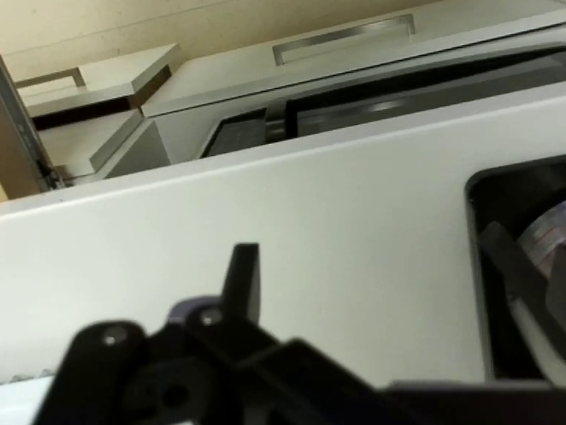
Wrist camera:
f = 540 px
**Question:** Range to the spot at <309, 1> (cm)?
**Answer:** Around 122.4 cm

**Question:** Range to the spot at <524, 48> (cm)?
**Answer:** Around 78.8 cm

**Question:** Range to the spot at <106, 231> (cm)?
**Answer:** Around 49.7 cm

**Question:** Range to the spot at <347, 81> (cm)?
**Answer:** Around 81.9 cm

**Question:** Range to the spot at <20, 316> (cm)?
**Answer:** Around 54.3 cm

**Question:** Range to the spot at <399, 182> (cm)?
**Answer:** Around 45.3 cm

